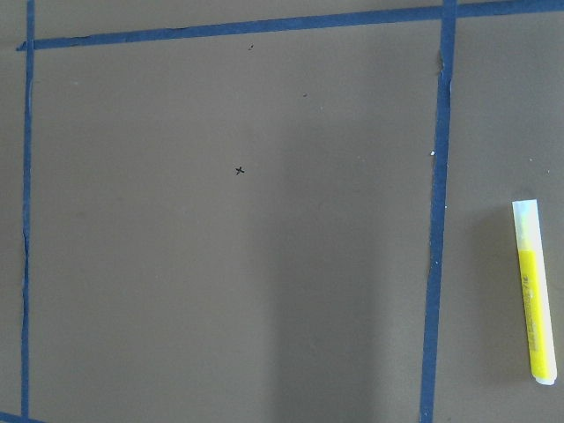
The yellow pen: how long, in inches? 5.2
How much distance separates the camera from the yellow pen, in inches? 11.6
